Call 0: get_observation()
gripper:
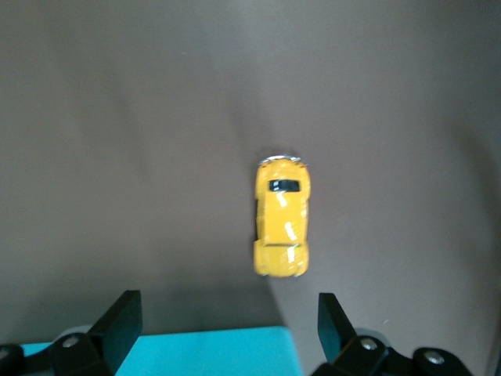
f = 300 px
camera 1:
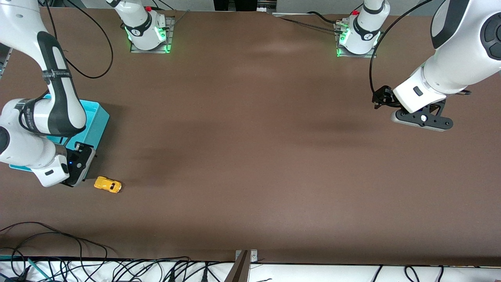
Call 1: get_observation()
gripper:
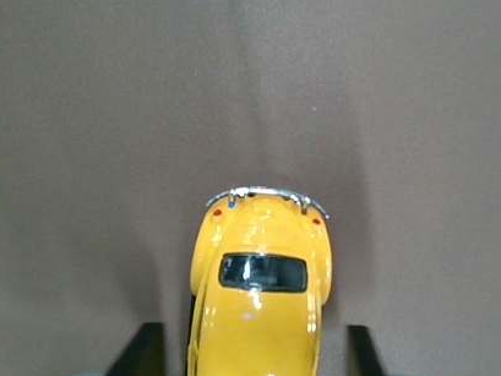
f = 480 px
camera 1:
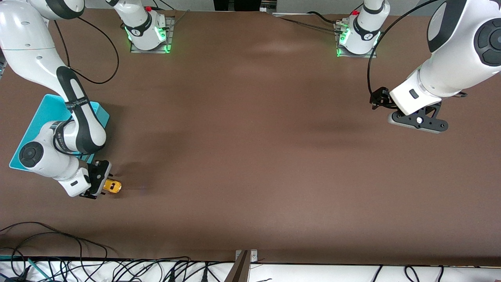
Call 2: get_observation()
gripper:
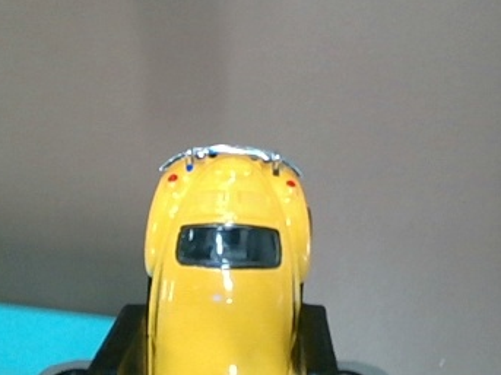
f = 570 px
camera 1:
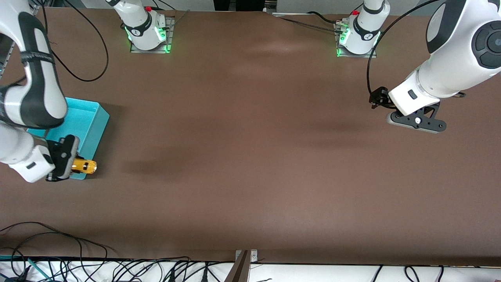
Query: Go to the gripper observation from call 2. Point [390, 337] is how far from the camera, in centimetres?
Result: 38.5 cm
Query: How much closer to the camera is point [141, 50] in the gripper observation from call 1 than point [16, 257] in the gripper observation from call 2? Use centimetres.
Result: 22.2 cm
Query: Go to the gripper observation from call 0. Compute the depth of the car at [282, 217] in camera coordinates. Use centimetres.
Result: 25.6 cm
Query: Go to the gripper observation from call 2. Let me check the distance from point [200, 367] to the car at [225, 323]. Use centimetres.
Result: 1.3 cm
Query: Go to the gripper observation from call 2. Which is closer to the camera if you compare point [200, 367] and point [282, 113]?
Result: Point [200, 367]
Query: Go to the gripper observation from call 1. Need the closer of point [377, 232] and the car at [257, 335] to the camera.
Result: The car at [257, 335]
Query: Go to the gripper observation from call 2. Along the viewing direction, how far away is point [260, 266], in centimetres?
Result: 15.3 cm
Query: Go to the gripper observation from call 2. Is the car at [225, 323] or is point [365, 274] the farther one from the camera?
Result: Point [365, 274]
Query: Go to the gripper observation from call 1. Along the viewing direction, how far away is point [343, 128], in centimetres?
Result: 16.8 cm
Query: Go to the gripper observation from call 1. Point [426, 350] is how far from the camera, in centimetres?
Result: 17.6 cm
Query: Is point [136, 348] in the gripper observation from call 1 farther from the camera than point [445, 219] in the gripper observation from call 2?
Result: No
